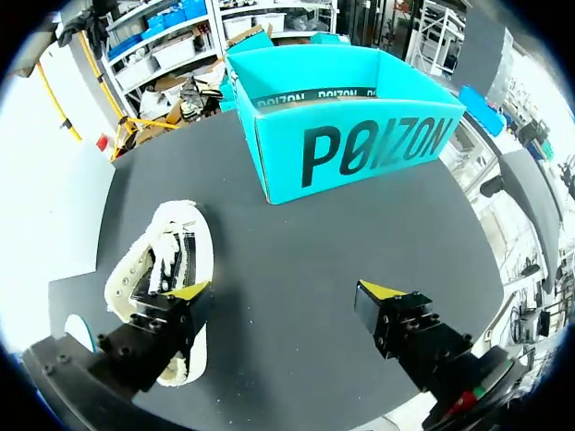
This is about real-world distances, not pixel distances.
Input: Length of the straight line joining the spot at <444, 183> and the spot at <372, 163>?
Output: 20.1 centimetres
Input: Given the spot at <372, 163> and the spot at <304, 281>, return the one farther from the camera.
Output: the spot at <372, 163>
Input: How far away does the spot at <339, 84> sit from the point where this was shot?
Output: 40.2 centimetres
Input: Need the farther of the spot at <299, 113> and the spot at <238, 228> from the camera.
Output: the spot at <238, 228>
Input: depth of the spot at <444, 183>
Output: 30.8 centimetres
Input: what is distance of the spot at <355, 168> to the camera
Output: 27.6 centimetres
